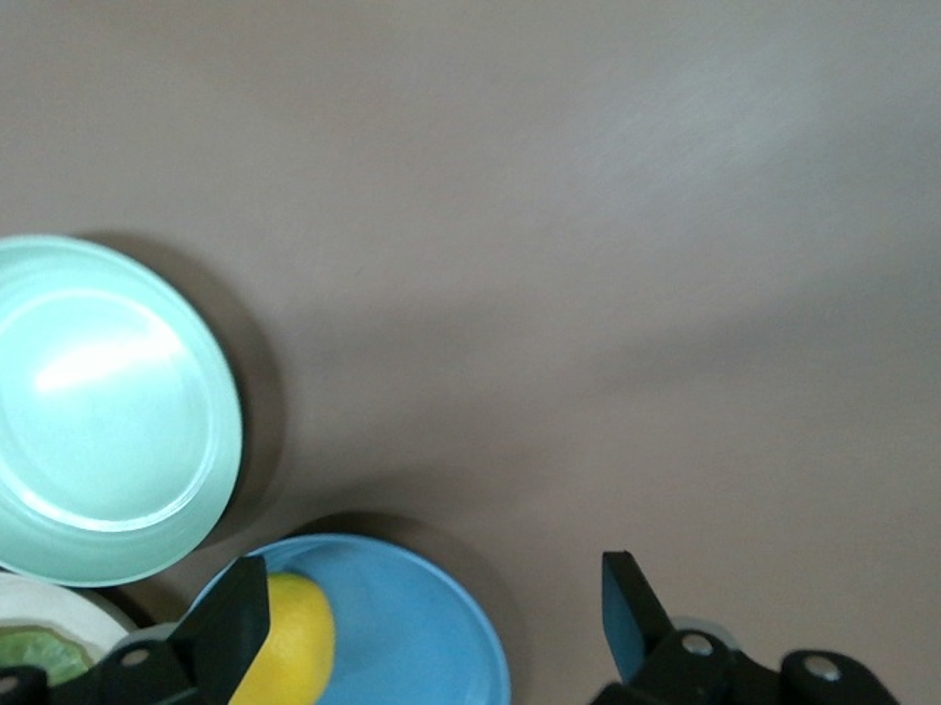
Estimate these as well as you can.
**Scanning the gripper left-to-right across the camera view, does it line up with the lemon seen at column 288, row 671 after or before crossing where it is now?**
before

**In the camera's view, shifting the gripper which way, right or left, would narrow the sideways gap to the lemon?**
left

**After a pan to centre the mint-green plate seen at column 122, row 419 that stops halfway, on which side of centre does the mint-green plate seen at column 122, row 419 remain, right or left?**
left

